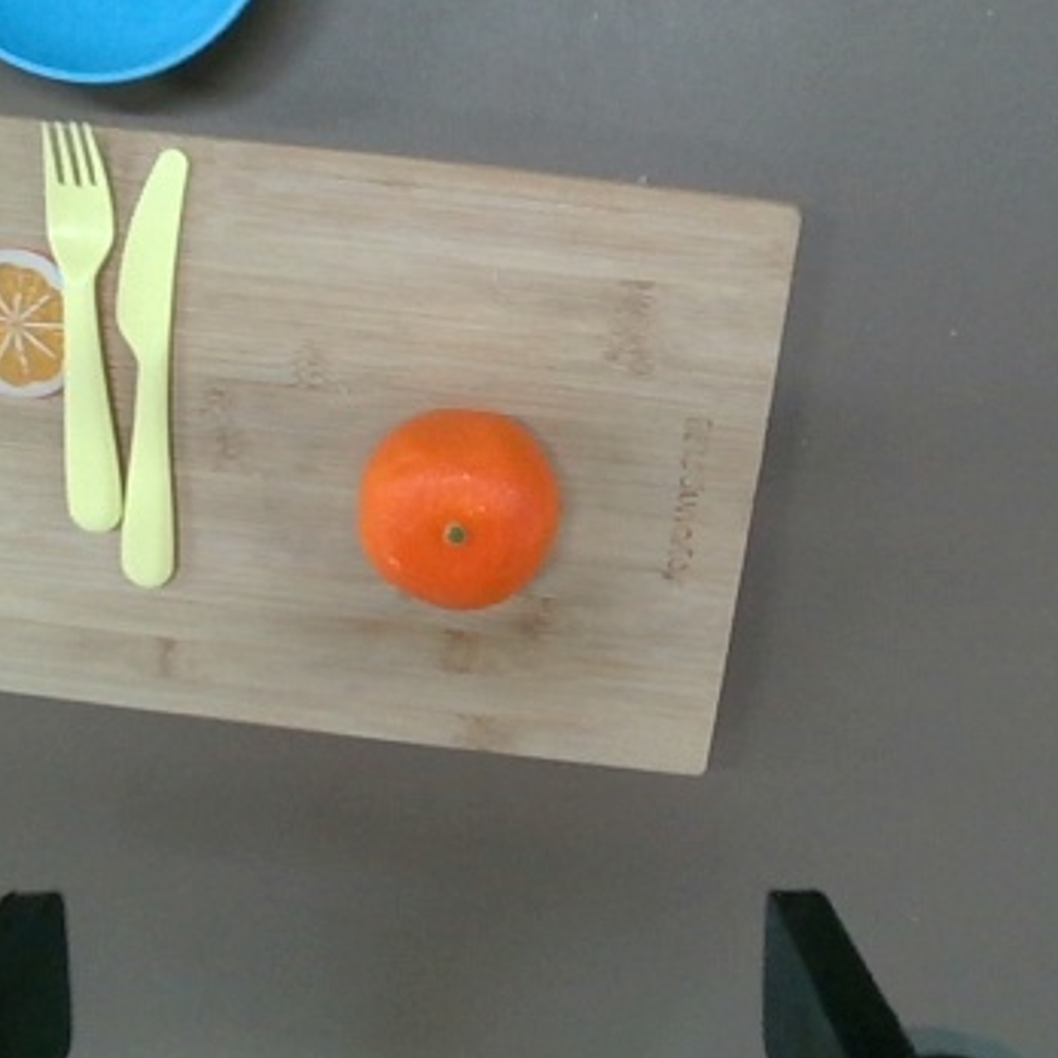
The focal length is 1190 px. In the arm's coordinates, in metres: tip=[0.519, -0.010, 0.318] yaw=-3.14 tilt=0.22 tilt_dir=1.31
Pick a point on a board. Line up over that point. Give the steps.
Board: at (638, 367)
Going straight down, the gripper lands at: (510, 404)
Gap right in the image: about 0.049 m
Gap up in the image: about 0.011 m
Image right, in the arm's axes = (cos(yaw), sin(yaw)) = (cos(-3.14), sin(-3.14)) = (-1.000, -0.002)
Image up, in the arm's axes = (-sin(yaw), cos(yaw)) = (0.002, -1.000)
Move = gap right * image right + gap up * image up = 0.049 * (-1.000, -0.002) + 0.011 * (0.002, -1.000) = (-0.049, -0.011) m
Goal = tip + move = (0.519, -0.010) + (-0.049, -0.011) = (0.470, -0.021) m
Distance to move = sqrt((-0.049)^2 + (-0.011)^2) = 0.050 m
Lined up before moving (within 0.02 m)? 0.050 >= 0.02, so no
